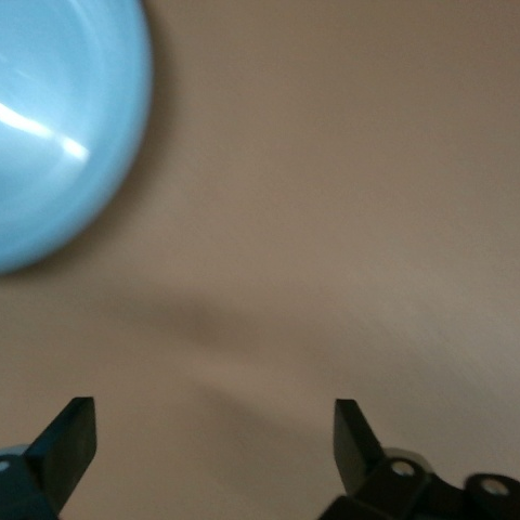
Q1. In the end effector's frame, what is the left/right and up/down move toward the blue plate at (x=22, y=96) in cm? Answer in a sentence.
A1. The offset is 10.2cm left and 14.4cm up.

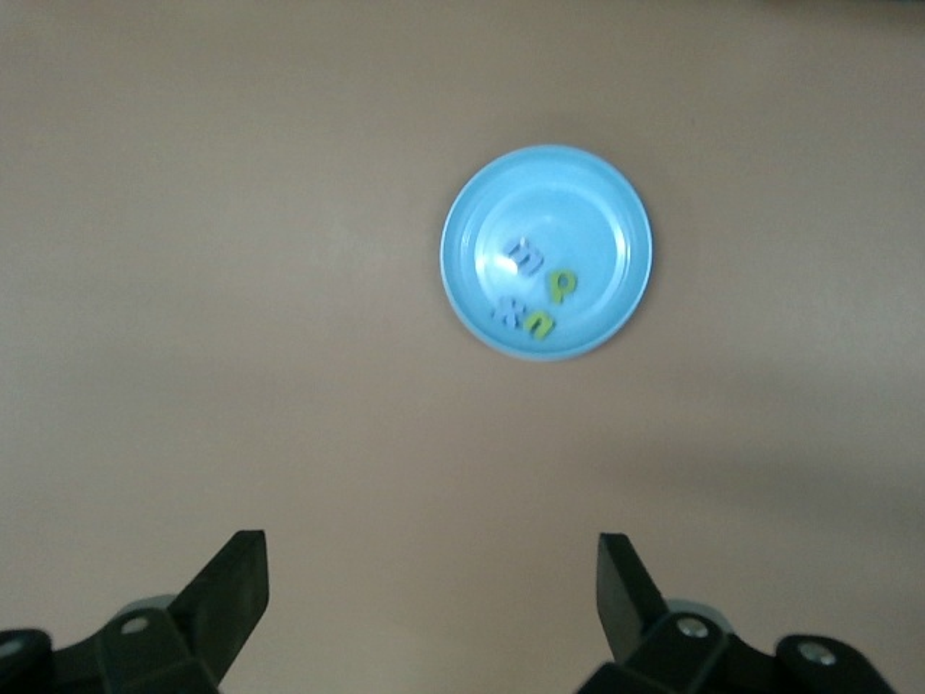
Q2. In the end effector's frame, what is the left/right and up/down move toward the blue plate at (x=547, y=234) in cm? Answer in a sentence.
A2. The offset is 8.7cm right and 14.3cm up.

